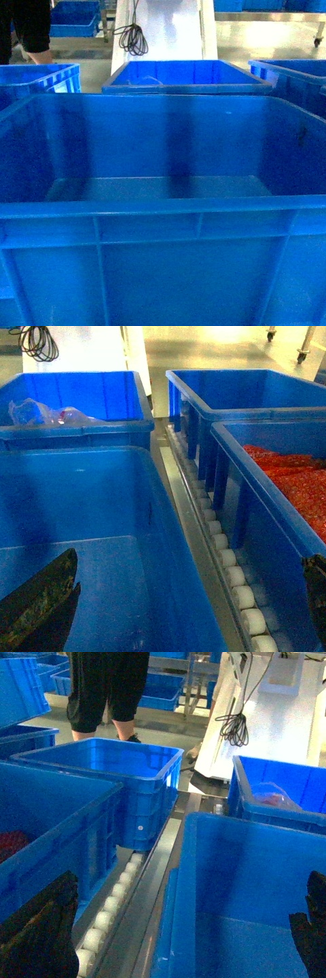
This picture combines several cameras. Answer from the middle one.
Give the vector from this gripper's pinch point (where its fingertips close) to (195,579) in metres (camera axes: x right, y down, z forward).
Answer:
(0.014, 0.040, 0.093)

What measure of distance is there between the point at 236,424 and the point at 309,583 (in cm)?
39.9

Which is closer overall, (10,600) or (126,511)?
(10,600)

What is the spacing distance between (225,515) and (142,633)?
0.237 metres

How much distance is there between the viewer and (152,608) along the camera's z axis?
34.4 centimetres

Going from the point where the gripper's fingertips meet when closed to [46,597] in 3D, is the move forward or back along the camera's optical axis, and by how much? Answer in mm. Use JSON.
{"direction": "back", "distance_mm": 25}

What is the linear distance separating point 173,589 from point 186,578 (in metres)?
0.023

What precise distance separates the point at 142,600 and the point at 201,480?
0.320 m

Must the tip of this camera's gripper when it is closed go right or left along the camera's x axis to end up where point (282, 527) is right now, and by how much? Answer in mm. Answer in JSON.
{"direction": "right", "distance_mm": 102}

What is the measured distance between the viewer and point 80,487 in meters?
0.384

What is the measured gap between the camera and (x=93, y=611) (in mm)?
344

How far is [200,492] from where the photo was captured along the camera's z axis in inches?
22.67

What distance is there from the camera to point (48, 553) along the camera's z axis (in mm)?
413

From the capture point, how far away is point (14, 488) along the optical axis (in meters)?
0.367

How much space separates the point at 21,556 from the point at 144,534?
0.648 ft

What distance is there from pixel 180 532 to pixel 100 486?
0.619 ft

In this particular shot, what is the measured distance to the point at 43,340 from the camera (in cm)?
104.2

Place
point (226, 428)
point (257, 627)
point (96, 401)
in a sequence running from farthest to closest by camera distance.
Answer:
point (96, 401) → point (226, 428) → point (257, 627)

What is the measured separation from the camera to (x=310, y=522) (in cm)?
34.8

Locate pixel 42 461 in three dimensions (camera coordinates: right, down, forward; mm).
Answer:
(-156, -36, 355)

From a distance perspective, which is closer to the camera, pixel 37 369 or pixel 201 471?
pixel 201 471

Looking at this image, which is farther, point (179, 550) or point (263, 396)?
point (263, 396)

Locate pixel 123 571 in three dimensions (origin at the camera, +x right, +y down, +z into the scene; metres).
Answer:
(-0.057, 0.119, 0.392)

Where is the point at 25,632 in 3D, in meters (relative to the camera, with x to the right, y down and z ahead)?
(-0.033, 0.035, 0.065)

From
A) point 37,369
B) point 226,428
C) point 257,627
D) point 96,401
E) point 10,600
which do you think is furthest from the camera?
point 37,369

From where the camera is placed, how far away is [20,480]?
0.362 metres

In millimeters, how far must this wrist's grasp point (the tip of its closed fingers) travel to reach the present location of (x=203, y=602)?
94
